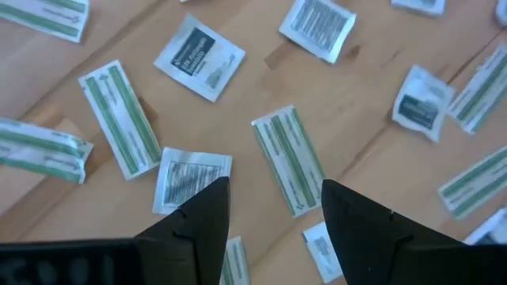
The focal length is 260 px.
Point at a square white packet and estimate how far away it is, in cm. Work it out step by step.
Pixel: (425, 95)
Opposite edges: (412, 129), (437, 78)
Size in the image = √((437 - 412)² + (129 - 78)²) = 57 px
Physical size ≈ 5.5 cm
Depth = focal length × physical size / size in the image = 260 × 5.5 / 57 = 25.1 cm
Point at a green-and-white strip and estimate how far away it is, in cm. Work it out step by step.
Pixel: (106, 86)
Opposite edges: (98, 69), (146, 170)
Size in the image = √((146 - 98)² + (170 - 69)²) = 112 px
Physical size ≈ 8.9 cm
Depth = focal length × physical size / size in the image = 260 × 8.9 / 112 = 20.7 cm
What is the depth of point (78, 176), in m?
0.20
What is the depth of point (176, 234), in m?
0.06
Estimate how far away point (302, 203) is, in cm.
21.9
